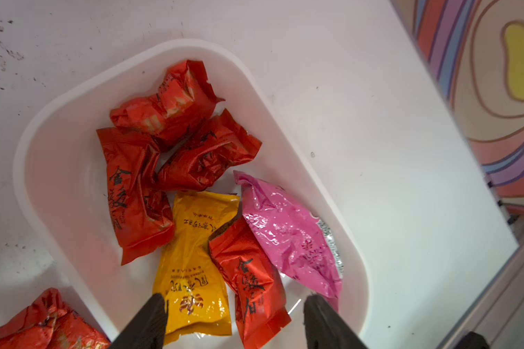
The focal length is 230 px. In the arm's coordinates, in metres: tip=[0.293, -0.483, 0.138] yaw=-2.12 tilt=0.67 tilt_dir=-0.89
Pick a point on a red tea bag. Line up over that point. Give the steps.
Red tea bag: at (140, 211)
Going straight down, the gripper lands at: (207, 269)
Offset right in the image ≈ -0.049 m
Offset up in the image ≈ 0.039 m
Image right, in the arm's axes = (cos(yaw), sin(yaw)) = (cos(-2.12), sin(-2.12)) = (-0.522, -0.853)
Image up, in the arm's axes = (-sin(yaw), cos(yaw)) = (0.853, -0.522)
Move = offset right × image right + offset up × image up = -0.049 × (-0.522, -0.853) + 0.039 × (0.853, -0.522) = (0.059, 0.021) m
Target = tip + move = (0.293, -0.483) + (0.059, 0.021) = (0.352, -0.462) m
Length of the move = √(0.059² + 0.021²) = 0.063 m
Lined up already (within 0.02 m)? 0.063 ≥ 0.02, so no
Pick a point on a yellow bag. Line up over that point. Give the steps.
Yellow bag: at (190, 286)
Going straight down, the gripper lands at: (207, 269)
Offset right in the image ≈ -0.011 m
Offset up in the image ≈ -0.008 m
Image right, in the arm's axes = (cos(yaw), sin(yaw)) = (cos(-2.12), sin(-2.12)) = (-0.522, -0.853)
Image up, in the arm's axes = (-sin(yaw), cos(yaw)) = (0.853, -0.522)
Move = offset right × image right + offset up × image up = -0.011 × (-0.522, -0.853) + (-0.008) × (0.853, -0.522) = (-0.001, 0.014) m
Target = tip + move = (0.293, -0.483) + (-0.001, 0.014) = (0.292, -0.469) m
Length of the move = √((-0.001)² + 0.014²) = 0.014 m
Lined up already (within 0.02 m)? 0.014 < 0.02, so yes
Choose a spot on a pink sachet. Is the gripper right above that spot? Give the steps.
Pink sachet: at (294, 236)
Going straight down, the gripper lands at: (207, 269)
Offset right in the image ≈ 0.071 m
Offset up in the image ≈ 0.020 m
Image right, in the arm's axes = (cos(yaw), sin(yaw)) = (cos(-2.12), sin(-2.12)) = (-0.522, -0.853)
Image up, in the arm's axes = (-sin(yaw), cos(yaw)) = (0.853, -0.522)
Move = offset right × image right + offset up × image up = 0.071 × (-0.522, -0.853) + 0.020 × (0.853, -0.522) = (-0.020, -0.071) m
Target = tip + move = (0.293, -0.483) + (-0.020, -0.071) = (0.273, -0.554) m
Length of the move = √((-0.020)² + (-0.071)²) = 0.074 m
Lined up (within 0.02 m)? 0.074 ≥ 0.02, so no
